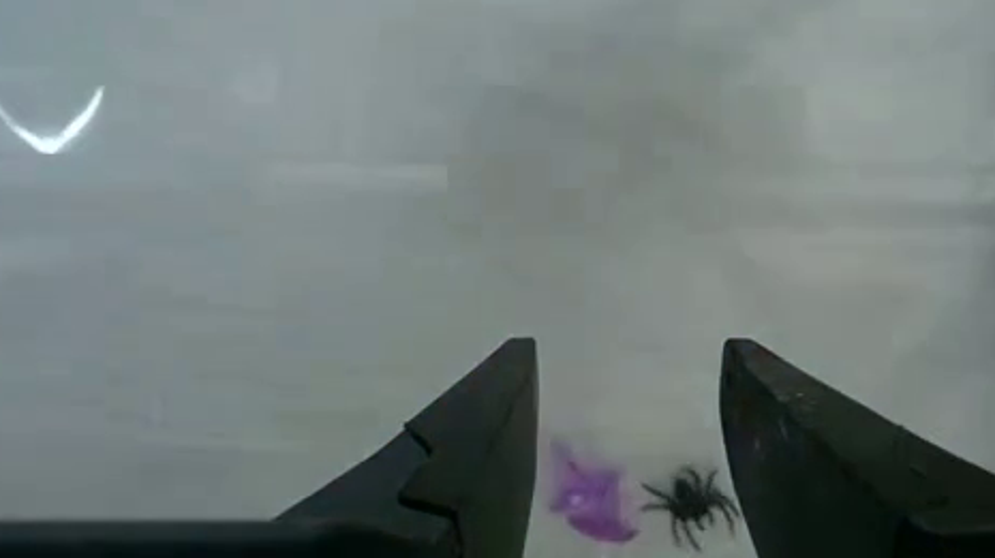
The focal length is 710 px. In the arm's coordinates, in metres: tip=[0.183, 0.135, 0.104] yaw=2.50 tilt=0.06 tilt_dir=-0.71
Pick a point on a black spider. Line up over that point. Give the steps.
Black spider: at (696, 499)
Spot straight below the gripper: (637, 197)
Error right in the picture ≈ 0.024 m
Error up in the picture ≈ -0.106 m
Picture right, in the arm's axes = (cos(yaw), sin(yaw)) = (cos(2.50), sin(2.50)) = (-0.801, 0.598)
Picture up, in the arm's axes = (-sin(yaw), cos(yaw)) = (-0.598, -0.801)
Move = error right × picture right + error up × picture up = 0.024 × (-0.801, 0.598) + (-0.106) × (-0.598, -0.801) = (0.044, 0.099) m
New position = tip + move = (0.183, 0.135) + (0.044, 0.099) = (0.227, 0.234) m
Distance to move = √(0.044² + 0.099²) = 0.108 m
Lined up before moving (within 0.02 m)? 0.108 ≥ 0.02, so no
